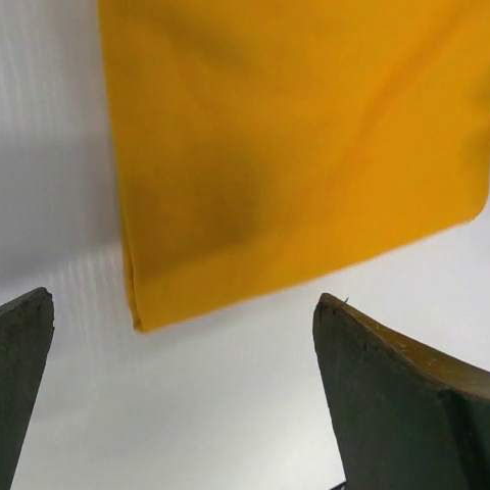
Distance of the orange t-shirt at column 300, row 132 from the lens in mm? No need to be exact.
approx. 204 mm

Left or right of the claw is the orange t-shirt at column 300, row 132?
right

